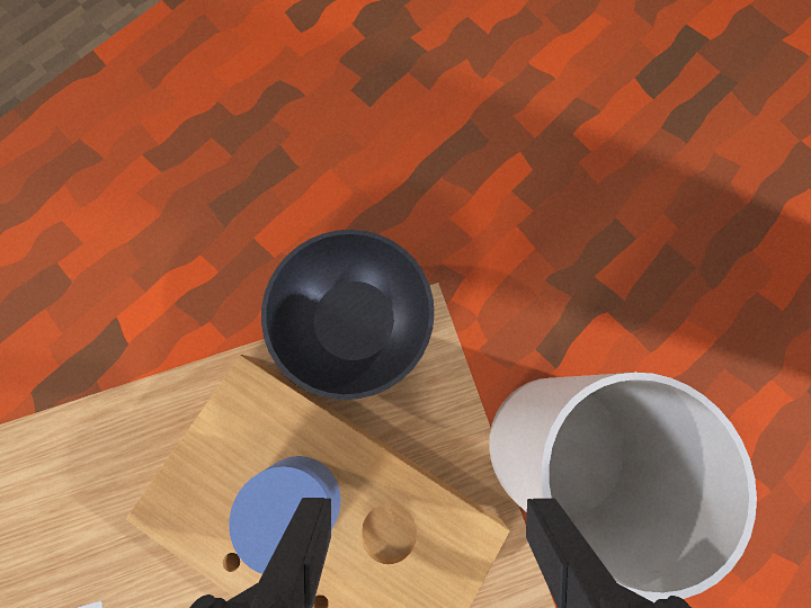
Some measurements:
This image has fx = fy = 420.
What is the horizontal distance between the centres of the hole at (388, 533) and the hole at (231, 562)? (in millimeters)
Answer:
87 mm.
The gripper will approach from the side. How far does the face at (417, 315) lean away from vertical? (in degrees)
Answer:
30°.
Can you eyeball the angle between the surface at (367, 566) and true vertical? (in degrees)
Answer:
90°.
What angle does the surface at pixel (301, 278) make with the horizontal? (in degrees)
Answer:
58°.
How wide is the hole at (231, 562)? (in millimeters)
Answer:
10 mm.
